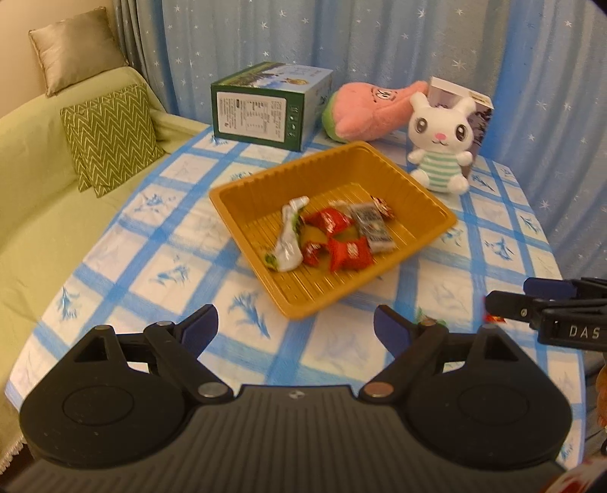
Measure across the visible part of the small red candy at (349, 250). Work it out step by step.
Real size ≈ 3.5 cm
Edges: (349, 241), (351, 269)
Size in pixels = sqrt((351 - 349)^2 + (269 - 241)^2) = 28 px
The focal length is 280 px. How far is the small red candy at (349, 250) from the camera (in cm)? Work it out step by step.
Depth = focal length * real size / size in pixels = 280 * 3.5 / 28 = 35.0 cm
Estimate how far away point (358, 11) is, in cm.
56.3
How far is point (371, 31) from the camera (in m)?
0.597
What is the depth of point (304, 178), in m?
0.423
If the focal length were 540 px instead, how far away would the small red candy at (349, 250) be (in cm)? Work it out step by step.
Depth = focal length * real size / size in pixels = 540 * 3.5 / 28 = 67.5 cm
